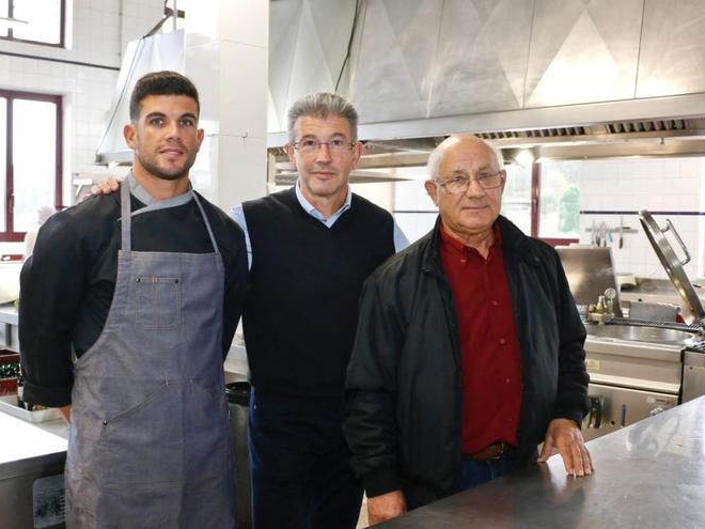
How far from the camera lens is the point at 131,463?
5.74 feet

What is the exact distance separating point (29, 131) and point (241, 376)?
6.52m

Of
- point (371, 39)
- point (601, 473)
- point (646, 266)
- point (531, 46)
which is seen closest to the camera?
point (601, 473)

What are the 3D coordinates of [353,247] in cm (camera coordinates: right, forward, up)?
(0, 219, 5)

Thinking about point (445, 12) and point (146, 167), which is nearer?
point (146, 167)

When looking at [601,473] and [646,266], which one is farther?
[646,266]

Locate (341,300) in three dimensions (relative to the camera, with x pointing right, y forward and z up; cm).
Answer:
(-3, 214, -10)

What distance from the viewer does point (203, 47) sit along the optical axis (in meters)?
3.66

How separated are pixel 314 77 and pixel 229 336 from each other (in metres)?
3.21

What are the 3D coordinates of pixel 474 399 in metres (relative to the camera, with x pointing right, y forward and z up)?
(0.28, 1.81, -0.31)

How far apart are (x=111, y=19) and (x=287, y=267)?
25.0 ft

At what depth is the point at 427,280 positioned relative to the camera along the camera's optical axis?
1807mm

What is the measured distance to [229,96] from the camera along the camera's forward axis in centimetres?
362

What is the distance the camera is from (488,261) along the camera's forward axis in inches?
74.6

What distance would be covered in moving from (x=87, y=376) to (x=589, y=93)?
2.90 meters

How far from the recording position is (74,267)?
177 centimetres

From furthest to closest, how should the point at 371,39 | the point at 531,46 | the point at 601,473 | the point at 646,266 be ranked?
the point at 646,266 > the point at 371,39 > the point at 531,46 > the point at 601,473

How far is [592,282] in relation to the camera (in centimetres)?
443

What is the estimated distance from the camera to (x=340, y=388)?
83.7 inches

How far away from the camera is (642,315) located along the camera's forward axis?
164 inches

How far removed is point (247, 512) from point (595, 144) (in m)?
2.84

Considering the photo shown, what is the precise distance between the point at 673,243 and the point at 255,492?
19.8 feet
